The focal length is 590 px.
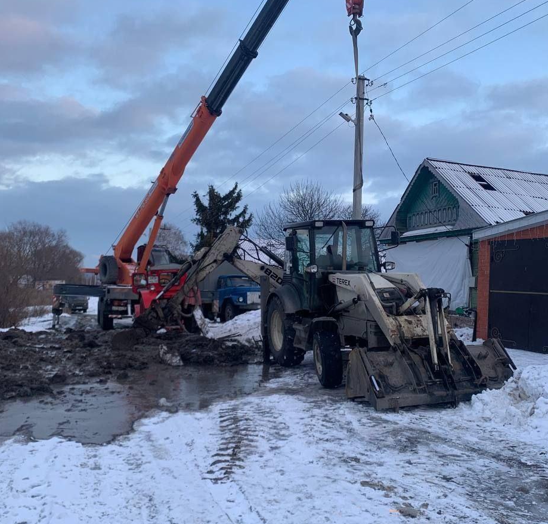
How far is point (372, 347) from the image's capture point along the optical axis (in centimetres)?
847

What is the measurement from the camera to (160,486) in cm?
519

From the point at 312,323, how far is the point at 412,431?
2.96 metres

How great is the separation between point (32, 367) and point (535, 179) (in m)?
18.3

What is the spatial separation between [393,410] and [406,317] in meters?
1.44

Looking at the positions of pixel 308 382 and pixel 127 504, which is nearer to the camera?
pixel 127 504

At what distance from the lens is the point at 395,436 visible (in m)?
6.52

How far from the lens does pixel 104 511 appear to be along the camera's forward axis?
15.2 ft

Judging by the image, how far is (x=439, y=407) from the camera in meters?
7.73

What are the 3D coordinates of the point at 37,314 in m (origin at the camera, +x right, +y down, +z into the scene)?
(-9.98, 2.23, 24.95)

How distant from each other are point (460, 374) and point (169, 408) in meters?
4.08

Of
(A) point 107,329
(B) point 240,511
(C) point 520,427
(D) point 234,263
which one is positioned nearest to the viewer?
(B) point 240,511

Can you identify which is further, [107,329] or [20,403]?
[107,329]

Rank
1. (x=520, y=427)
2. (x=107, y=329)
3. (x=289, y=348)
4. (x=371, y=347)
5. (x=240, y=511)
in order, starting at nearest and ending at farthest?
(x=240, y=511)
(x=520, y=427)
(x=371, y=347)
(x=289, y=348)
(x=107, y=329)

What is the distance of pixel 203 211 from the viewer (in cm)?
3606

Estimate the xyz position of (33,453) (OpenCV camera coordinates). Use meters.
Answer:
(-2.51, 2.00, 6.16)

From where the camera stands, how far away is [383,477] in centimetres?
525

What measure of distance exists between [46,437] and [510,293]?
9806 millimetres

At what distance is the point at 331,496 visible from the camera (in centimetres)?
481

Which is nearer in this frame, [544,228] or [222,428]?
[222,428]

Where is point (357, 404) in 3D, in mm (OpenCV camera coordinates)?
(1121, 1918, 7891)

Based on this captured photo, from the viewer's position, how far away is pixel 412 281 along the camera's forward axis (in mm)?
9358

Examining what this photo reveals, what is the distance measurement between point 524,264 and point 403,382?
6.16 metres
